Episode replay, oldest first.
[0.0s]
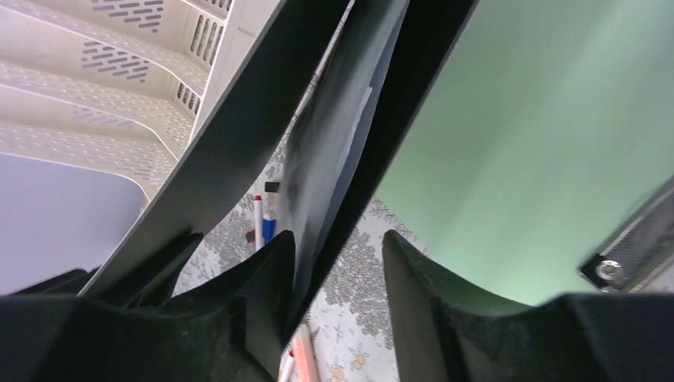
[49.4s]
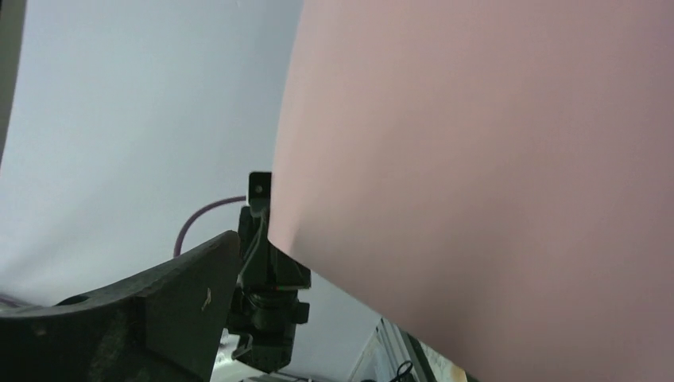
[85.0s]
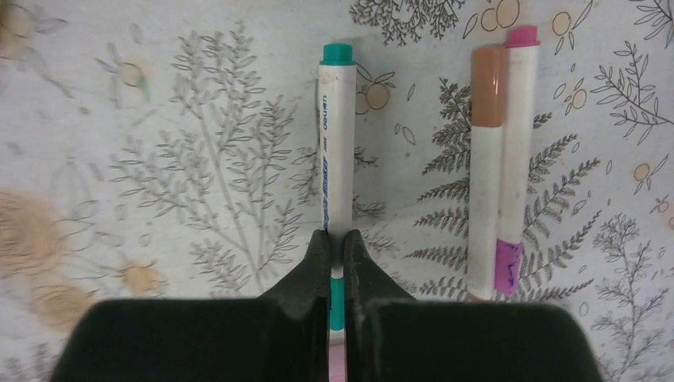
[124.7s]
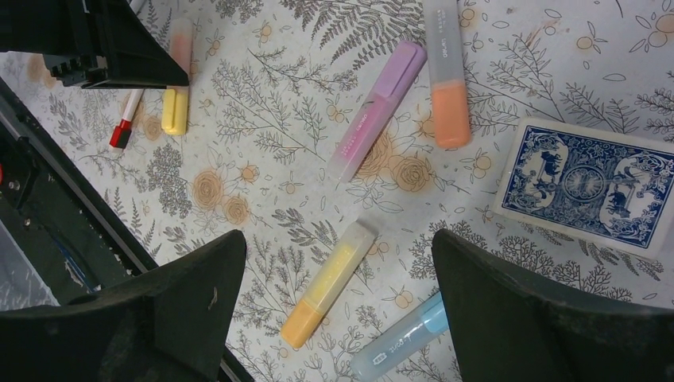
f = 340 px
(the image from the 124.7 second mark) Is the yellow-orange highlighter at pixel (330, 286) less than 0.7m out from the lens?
yes
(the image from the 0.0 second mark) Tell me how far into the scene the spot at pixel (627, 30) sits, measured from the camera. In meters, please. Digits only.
0.209
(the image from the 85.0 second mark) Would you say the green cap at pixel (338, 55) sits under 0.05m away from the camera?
no
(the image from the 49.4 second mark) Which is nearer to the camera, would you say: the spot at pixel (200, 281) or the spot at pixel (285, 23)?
spot at pixel (200, 281)
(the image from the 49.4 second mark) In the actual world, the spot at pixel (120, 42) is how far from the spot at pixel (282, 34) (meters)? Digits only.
0.308
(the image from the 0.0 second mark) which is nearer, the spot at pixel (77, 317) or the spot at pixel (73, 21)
spot at pixel (77, 317)
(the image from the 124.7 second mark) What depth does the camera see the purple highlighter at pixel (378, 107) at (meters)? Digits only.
0.262
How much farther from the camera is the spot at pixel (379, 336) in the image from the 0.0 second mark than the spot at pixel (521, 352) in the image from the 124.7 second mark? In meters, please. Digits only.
0.248
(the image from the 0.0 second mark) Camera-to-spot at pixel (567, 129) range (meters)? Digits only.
0.227
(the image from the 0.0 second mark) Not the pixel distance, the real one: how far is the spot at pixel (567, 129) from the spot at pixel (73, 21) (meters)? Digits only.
0.566
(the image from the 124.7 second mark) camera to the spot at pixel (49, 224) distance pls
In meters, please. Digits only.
0.452
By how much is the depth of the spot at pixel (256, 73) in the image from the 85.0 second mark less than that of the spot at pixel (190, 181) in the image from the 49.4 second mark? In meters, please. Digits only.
0.615
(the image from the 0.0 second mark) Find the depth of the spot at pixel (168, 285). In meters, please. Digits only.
0.179
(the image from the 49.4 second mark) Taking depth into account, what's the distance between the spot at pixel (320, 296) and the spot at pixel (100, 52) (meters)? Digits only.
0.709
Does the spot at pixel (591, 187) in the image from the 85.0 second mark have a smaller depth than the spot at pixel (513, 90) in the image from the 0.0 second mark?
yes
